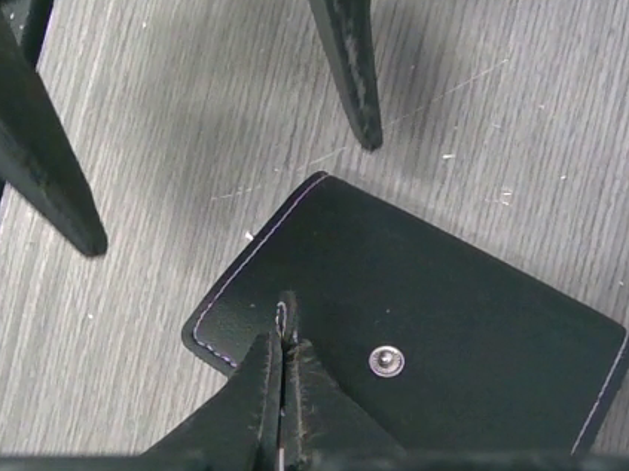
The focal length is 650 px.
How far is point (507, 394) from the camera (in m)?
0.160
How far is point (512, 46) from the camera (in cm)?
20.3
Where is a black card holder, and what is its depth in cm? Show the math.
Pixel: (504, 385)
Edge pixels: (240, 255), (595, 432)
Apparent size = sqrt((595 - 240)^2 + (432 - 255)^2) = 397 px
Real size: about 10.2 cm
Depth = focal length * real size / apparent size = 650 * 10.2 / 397 = 16.7 cm
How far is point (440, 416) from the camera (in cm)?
15.8
